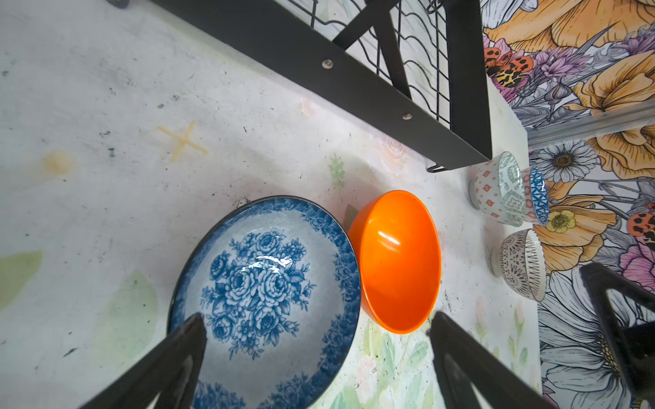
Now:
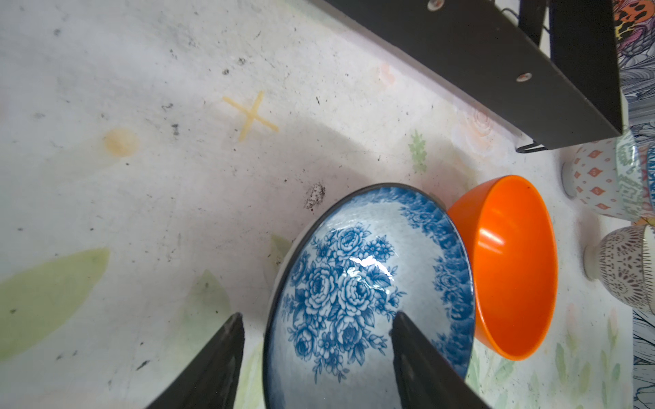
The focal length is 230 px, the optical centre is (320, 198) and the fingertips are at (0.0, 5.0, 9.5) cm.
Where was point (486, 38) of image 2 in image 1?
[371, 90]
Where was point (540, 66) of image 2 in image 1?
[415, 110]
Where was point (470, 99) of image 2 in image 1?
[384, 129]
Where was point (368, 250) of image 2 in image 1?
[285, 251]
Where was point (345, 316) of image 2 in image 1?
[264, 306]
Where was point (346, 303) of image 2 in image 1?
[265, 296]
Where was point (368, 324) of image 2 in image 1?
[284, 313]
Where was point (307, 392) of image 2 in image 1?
[220, 365]
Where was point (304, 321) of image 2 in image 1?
[224, 310]
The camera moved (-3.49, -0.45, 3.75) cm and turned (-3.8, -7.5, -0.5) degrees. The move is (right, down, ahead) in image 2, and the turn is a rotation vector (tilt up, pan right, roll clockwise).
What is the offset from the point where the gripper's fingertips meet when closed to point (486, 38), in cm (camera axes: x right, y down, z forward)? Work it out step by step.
In image 1: (371, 90)
Lens distortion: small
With the camera's turn undone = (371, 90) rotated by (3.8, 7.5, 0.5) degrees = (407, 67)
Disparity in x = 407 − 486 = -79 px
Pixels from centre = 407 − 320 = 87 px
Depth = (focal length × move right − pixels from centre × move ahead) / disparity = (230 × (-3.49) − 87 × 3.75) / (-79) = (-802.7 − 326.25) / (-79) = -1128.95 / (-79) = 14.3 cm
Right of the camera ≈ 10.4 cm
Down from the camera ≈ -9.3 cm
Offset = (right, down, depth) − fingertips = (10.4, -9.3, 14.3) − (0.0, 5.0, 9.5) = (10.4, -14.3, 4.8) cm
Between the fingers? no
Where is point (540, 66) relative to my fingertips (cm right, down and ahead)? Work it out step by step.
In image 1: (415, 110)
Lens distortion: small
With the camera's turn undone = (415, 110) rotated by (3.8, 7.5, 0.5) degrees = (457, 86)
Disparity in x = 457 − 540 = -83 px
Pixels from centre = 457 − 320 = 137 px
Depth = (focal length × move right − pixels from centre × move ahead) / disparity = (230 × (-3.49) − 137 × 3.75) / (-83) = (-802.7 − 513.75) / (-83) = -1316.45 / (-83) = 15.9 cm
Right of the camera ≈ 15.3 cm
Down from the camera ≈ -8.5 cm
Offset = (right, down, depth) − fingertips = (15.3, -8.5, 15.9) − (0.0, 5.0, 9.5) = (15.3, -13.5, 6.4) cm
Between the fingers? no
